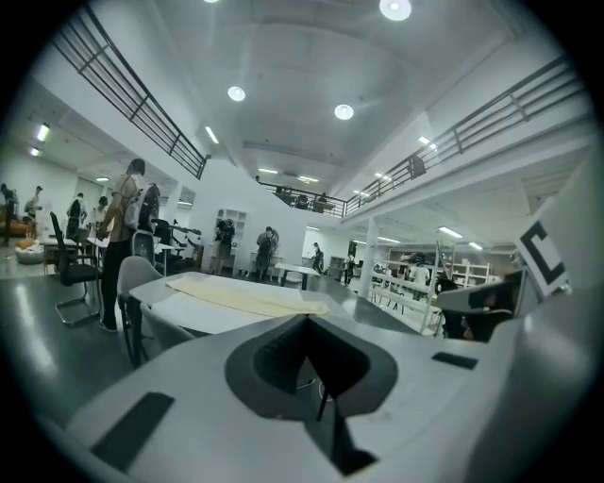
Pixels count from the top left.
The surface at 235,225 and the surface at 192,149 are 3.3m apart.
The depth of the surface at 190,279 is 0.8m.
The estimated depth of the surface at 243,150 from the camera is 6.9m.
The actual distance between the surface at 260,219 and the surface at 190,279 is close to 3.7m.
